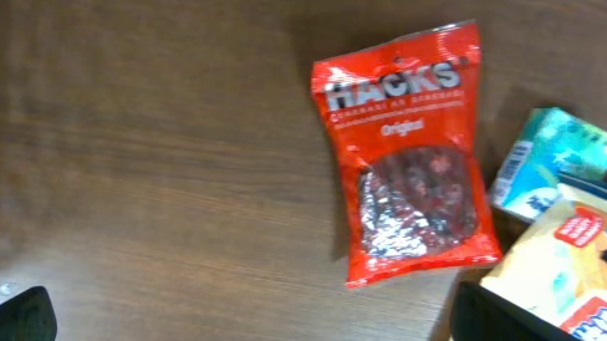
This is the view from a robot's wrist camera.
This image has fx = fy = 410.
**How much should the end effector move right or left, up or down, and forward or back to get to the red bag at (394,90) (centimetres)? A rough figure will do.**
9 centimeters to the right; 0 centimeters up; 18 centimeters forward.

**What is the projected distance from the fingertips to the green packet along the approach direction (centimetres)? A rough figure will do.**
About 18 centimeters.

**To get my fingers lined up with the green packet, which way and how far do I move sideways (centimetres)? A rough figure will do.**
21 centimeters to the right.

